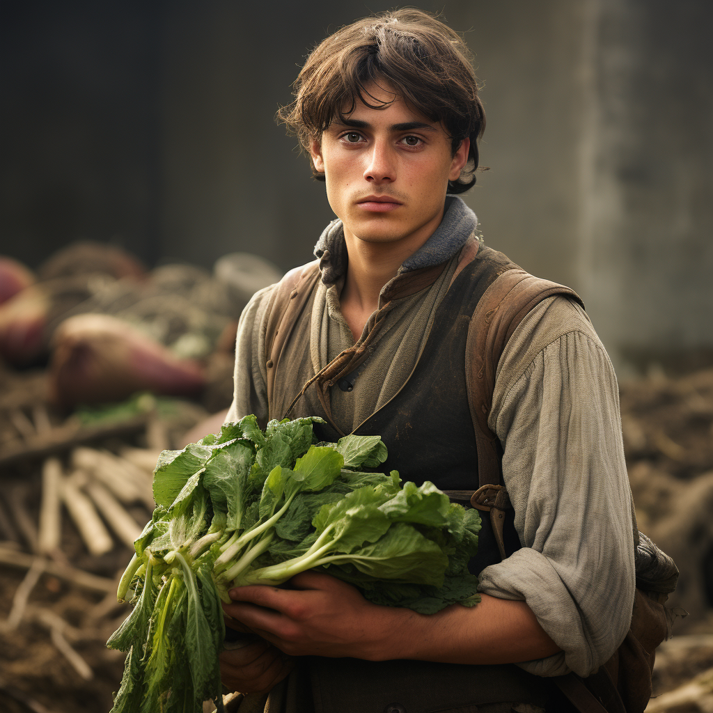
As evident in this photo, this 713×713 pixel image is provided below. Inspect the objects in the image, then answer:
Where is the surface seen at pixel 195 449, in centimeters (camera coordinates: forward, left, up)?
(160, 36, -21)

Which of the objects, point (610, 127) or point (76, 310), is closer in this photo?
point (610, 127)

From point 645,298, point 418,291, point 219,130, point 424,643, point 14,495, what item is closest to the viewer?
point 424,643

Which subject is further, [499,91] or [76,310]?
[76,310]

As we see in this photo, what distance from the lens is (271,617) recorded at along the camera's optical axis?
4.86 ft

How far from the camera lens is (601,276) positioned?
22.0ft

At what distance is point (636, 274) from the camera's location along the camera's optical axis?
267 inches

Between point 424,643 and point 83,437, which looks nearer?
point 424,643

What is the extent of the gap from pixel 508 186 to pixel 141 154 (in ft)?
30.9

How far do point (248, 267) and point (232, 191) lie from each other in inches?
154

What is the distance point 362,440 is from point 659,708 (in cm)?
247

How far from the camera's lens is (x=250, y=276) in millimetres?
8422

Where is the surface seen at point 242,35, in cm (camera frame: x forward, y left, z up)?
(1166, 183, 517)

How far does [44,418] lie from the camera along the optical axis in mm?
7078

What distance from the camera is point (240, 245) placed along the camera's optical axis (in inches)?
470

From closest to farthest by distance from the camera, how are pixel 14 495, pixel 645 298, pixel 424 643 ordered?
pixel 424 643
pixel 14 495
pixel 645 298

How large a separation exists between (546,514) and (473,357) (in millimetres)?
391

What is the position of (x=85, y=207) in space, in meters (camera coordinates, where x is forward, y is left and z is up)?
(13.89, 5.21, 2.86)

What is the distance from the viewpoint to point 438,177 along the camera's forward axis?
1806mm

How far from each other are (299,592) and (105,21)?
48.3 ft

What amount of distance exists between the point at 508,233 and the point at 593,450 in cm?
590

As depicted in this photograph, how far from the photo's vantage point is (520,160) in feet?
23.0

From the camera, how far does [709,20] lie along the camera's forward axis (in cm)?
669
